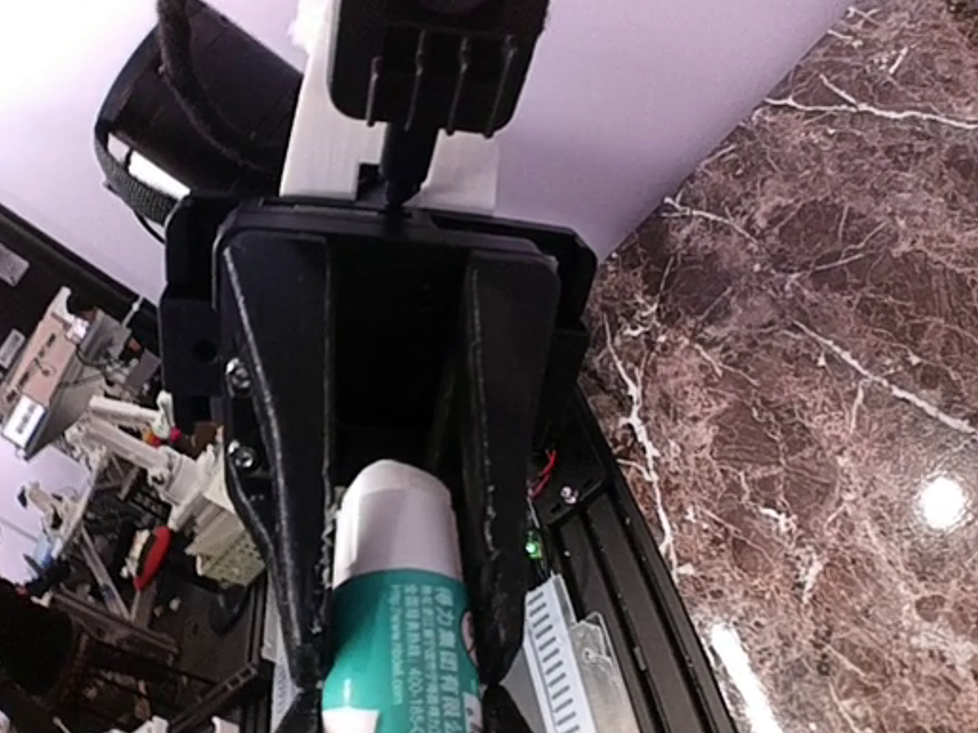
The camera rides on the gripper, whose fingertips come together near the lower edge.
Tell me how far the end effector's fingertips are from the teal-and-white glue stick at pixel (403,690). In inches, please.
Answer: 1 inch
